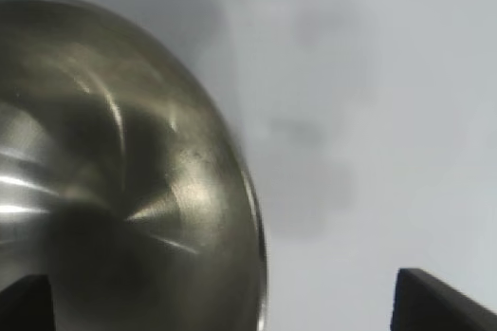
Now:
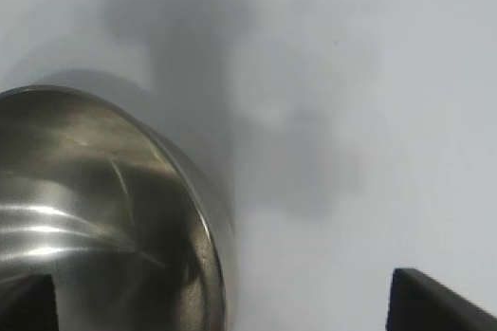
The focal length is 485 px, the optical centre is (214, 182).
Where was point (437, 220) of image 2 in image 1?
[335, 199]
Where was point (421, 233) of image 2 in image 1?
[318, 212]
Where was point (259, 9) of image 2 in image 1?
out of view
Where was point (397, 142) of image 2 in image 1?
[304, 115]
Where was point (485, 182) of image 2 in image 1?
[385, 163]
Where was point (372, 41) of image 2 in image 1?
[288, 3]
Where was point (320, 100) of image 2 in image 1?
[229, 62]
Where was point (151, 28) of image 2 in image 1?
out of view
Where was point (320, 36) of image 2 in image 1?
out of view
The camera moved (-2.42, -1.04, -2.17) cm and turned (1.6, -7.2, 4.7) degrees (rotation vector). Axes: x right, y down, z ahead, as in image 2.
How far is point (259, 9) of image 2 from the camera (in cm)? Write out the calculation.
Match in image 1: out of view, so can't triangulate
Depth by eye ≈ 28.0 cm
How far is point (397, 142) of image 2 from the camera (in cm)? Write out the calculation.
Match in image 1: (304, 115)
Lens distortion: small
With the camera's turn undone = (304, 115) rotated by (-1.6, 7.2, -4.7) degrees = (363, 117)
Shift in x = 363 - 397 = -34 px
Pixels from centre = 363 - 214 = 149 px
Depth = (focal length * move right - pixels from centre * move ahead) / shift = (485 * (-2.42) - 149 * (-2.17)) / (-34) = (-1173.7 - (-323.33)) / (-34) = -850.37 / (-34) = 25.0 cm
